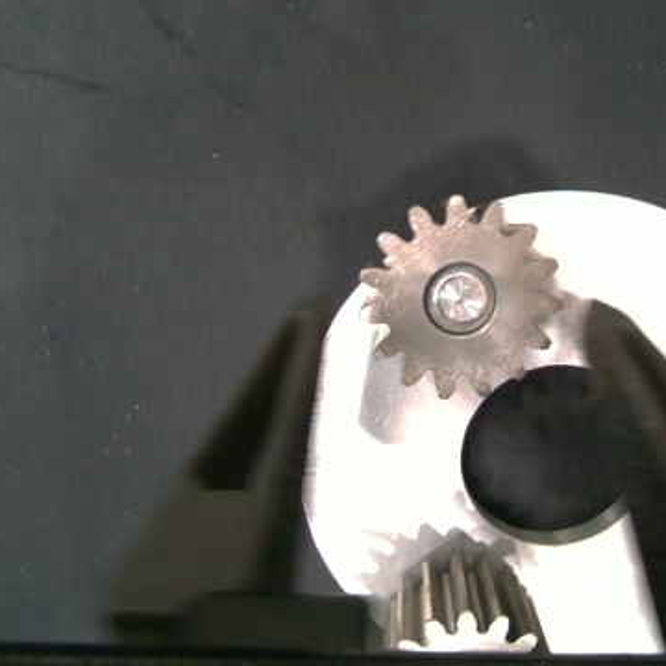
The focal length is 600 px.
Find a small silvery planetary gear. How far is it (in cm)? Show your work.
Position in the image: (461, 304)
Endpoints: (452, 197), (470, 382)
Span in the image = √((470 - 452)² + (382 - 197)²) = 186 px
Actual span ≈ 3.8 cm
Distance = focal length × actual span / span in the image = 600 × 3.8 / 186 = 12.3 cm
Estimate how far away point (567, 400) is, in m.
0.162
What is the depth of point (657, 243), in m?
0.150
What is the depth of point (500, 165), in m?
0.153
